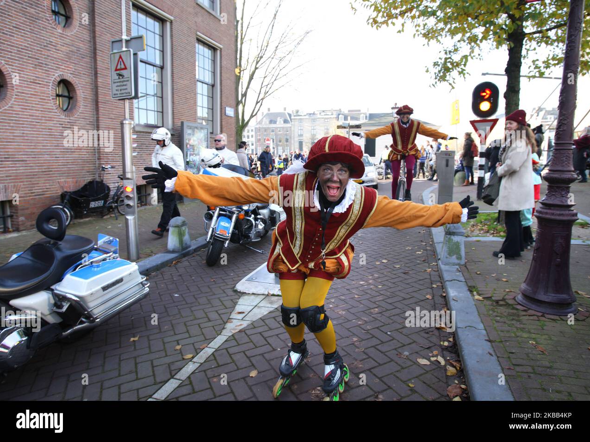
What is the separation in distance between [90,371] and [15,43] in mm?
7686

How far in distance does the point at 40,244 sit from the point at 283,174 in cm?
225

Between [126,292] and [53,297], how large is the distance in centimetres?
58

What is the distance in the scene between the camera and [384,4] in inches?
322

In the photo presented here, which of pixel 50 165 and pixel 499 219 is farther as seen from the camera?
pixel 50 165

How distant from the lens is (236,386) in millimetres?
2962

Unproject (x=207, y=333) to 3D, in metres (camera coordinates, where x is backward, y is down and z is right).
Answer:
(-3.84, 1.10, -0.85)

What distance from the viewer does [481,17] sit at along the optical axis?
22.2 feet

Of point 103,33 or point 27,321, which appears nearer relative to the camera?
point 27,321

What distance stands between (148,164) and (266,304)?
8893mm

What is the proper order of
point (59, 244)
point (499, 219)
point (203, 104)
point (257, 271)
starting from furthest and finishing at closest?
point (203, 104)
point (499, 219)
point (257, 271)
point (59, 244)

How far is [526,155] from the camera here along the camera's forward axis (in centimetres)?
527

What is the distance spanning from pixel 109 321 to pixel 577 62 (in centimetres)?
532

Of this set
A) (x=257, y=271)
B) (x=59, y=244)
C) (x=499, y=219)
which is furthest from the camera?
(x=499, y=219)

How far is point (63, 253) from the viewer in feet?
11.1

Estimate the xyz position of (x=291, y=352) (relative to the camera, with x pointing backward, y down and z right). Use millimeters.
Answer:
(-3074, 1022, -26)

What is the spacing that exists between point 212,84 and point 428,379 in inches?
592

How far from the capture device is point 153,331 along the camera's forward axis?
3904mm

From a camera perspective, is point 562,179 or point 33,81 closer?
point 562,179

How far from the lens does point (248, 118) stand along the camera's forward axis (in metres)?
25.5

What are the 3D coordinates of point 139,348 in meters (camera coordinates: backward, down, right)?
(-3.58, 1.16, -1.42)

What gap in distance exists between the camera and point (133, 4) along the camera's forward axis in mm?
11135

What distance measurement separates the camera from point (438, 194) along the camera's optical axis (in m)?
6.70
